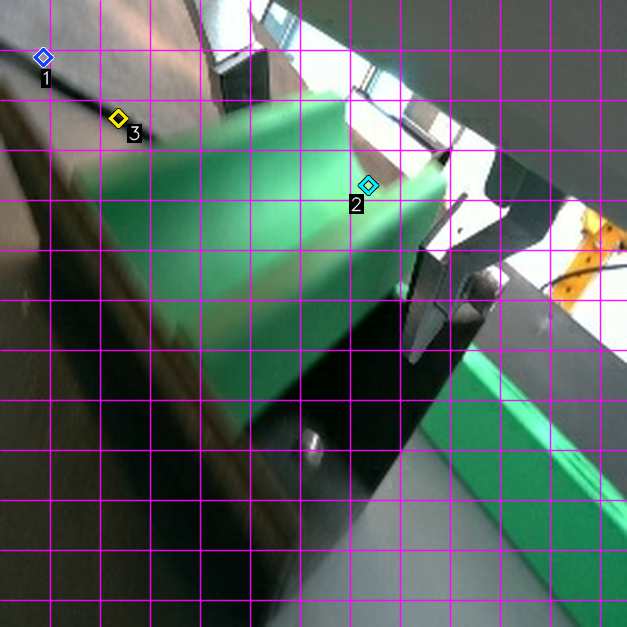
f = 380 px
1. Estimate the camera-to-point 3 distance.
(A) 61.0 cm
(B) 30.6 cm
B
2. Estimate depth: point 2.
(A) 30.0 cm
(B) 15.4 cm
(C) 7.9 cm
B
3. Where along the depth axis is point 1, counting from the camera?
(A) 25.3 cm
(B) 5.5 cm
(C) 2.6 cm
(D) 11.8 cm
A
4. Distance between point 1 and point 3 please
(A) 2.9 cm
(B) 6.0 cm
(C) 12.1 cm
B
